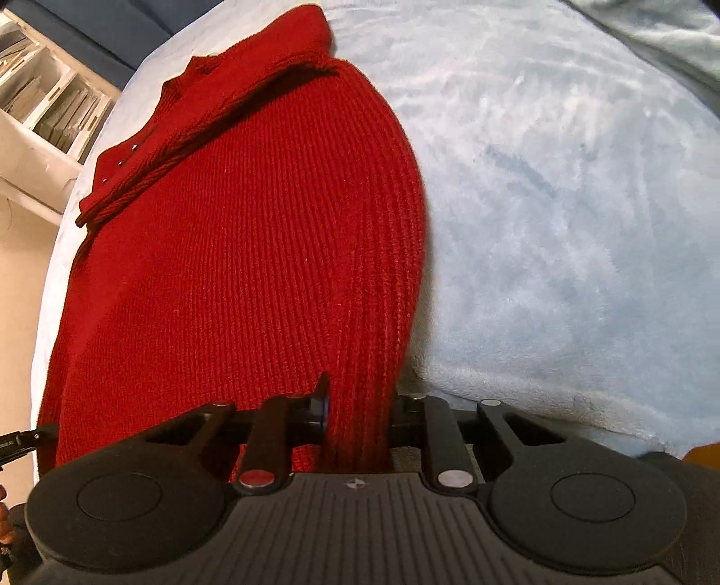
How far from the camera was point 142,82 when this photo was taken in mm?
762

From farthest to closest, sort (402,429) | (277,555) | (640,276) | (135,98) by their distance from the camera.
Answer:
(135,98), (640,276), (402,429), (277,555)

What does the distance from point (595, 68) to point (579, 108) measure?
7.4 centimetres

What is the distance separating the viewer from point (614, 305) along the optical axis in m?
0.142

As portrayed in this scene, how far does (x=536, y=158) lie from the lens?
18.6 cm

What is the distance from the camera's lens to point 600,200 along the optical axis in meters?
0.162

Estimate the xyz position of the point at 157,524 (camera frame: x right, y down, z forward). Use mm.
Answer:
(-34, 37, 40)

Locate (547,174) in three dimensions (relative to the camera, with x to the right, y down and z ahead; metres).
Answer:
(0.117, -0.081, 0.179)

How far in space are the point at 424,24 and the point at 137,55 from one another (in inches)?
52.25

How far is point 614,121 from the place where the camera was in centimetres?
17.2

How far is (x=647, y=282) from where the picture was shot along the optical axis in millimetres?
136

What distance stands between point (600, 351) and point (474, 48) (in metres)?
0.290

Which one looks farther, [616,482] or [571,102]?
[571,102]

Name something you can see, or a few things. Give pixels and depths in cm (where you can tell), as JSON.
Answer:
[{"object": "red ribbed knit garment", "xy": [247, 269]}, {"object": "light blue fleece blanket", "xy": [562, 202], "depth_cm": 17.0}]

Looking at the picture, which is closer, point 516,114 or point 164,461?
point 164,461

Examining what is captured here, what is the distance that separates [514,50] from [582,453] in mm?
335

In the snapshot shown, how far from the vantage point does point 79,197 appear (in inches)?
20.53

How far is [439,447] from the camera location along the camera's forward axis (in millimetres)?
71
